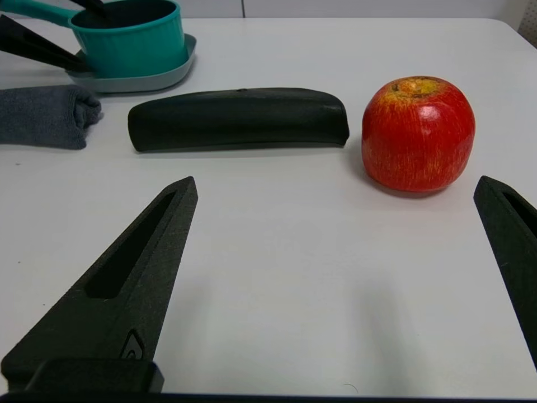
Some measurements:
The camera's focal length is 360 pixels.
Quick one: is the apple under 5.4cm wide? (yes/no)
No

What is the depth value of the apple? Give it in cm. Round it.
About 23cm

